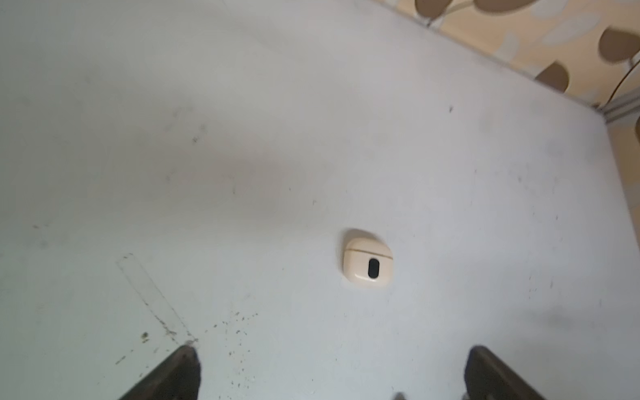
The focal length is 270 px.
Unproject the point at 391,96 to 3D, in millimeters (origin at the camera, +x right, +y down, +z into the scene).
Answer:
(100, -133, 375)

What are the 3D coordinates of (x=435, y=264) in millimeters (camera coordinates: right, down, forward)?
(141, 73, 323)

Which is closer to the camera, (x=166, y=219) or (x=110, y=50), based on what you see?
(x=166, y=219)

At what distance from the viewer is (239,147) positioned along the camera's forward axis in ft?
0.924

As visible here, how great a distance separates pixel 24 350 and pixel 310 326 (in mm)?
201

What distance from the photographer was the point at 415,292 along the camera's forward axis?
304mm

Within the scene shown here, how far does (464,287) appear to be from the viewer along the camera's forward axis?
0.329 meters

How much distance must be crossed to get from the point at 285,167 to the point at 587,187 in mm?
573

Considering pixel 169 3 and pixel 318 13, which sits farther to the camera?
pixel 318 13

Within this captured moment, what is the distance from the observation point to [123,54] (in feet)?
0.883

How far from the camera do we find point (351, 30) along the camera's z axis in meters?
0.384

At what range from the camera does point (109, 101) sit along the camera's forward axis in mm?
254

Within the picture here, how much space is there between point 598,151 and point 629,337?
1.115 ft

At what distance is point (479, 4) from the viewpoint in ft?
1.436

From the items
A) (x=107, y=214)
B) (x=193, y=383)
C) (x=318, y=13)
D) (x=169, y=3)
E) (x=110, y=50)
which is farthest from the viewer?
(x=318, y=13)

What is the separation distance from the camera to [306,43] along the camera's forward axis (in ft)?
1.147

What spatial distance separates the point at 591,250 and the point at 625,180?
291mm

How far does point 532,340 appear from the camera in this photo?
1.125 ft

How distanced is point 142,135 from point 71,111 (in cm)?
5.3

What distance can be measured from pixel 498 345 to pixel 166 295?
37.1 centimetres

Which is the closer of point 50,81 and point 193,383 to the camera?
point 193,383

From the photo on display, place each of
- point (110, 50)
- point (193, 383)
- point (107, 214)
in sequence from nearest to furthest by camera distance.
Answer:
point (193, 383) < point (107, 214) < point (110, 50)

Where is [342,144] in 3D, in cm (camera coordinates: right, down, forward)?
(2.8, -6.1, 32.6)
